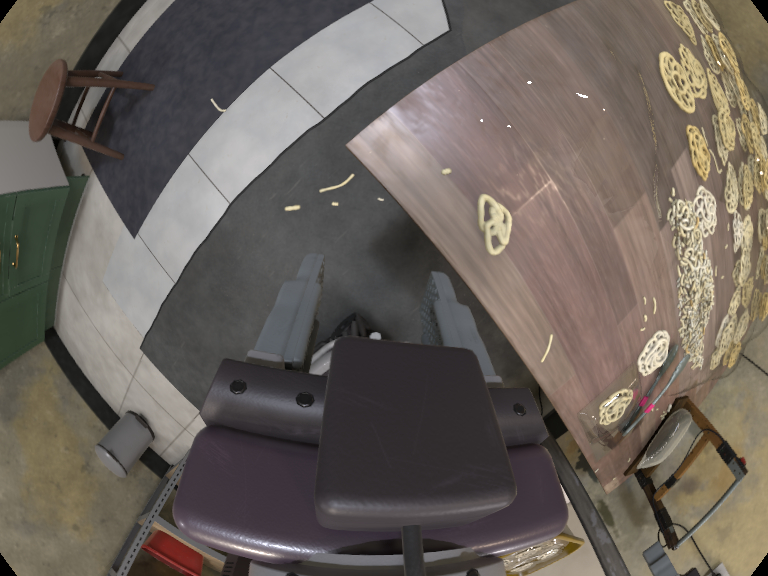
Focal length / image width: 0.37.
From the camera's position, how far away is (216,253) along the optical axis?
32.86 inches

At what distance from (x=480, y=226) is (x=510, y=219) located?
3.4 cm

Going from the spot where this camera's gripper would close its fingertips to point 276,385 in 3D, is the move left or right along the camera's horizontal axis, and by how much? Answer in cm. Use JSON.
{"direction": "left", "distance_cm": 2.2}

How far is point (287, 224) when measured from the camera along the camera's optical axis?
2.662ft

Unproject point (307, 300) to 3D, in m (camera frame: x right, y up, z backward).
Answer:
(-0.031, -0.005, -0.112)

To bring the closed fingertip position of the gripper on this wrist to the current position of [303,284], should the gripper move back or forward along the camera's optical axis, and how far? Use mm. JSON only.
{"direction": "back", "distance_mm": 39}

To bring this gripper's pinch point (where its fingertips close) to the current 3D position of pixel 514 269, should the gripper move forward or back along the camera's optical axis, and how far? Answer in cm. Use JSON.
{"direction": "forward", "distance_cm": 13.5}

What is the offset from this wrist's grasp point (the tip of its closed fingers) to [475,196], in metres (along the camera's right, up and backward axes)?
(0.100, 0.092, -0.112)

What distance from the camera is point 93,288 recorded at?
87.1 cm

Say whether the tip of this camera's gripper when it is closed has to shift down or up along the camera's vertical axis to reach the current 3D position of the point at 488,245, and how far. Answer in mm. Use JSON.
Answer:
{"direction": "up", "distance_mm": 41}

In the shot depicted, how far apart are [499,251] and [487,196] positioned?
0.059 m

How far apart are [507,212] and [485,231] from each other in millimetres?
33

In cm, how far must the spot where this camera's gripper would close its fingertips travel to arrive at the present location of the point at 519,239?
20.5

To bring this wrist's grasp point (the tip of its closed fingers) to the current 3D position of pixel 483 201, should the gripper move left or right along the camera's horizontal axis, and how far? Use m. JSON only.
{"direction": "right", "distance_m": 0.104}

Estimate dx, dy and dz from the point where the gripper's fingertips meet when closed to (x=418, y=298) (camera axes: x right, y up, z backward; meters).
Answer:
(0.114, -0.036, -0.726)

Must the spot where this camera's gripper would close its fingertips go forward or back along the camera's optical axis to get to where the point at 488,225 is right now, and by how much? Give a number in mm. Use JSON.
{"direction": "forward", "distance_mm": 106}

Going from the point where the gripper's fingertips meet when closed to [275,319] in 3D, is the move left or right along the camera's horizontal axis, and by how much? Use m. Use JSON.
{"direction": "left", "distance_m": 0.035}

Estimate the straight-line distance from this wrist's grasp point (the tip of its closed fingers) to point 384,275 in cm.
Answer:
70.4

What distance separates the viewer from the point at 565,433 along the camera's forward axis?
3.038 feet

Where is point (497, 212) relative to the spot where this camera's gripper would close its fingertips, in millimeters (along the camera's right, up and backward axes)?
(120, 74, -104)
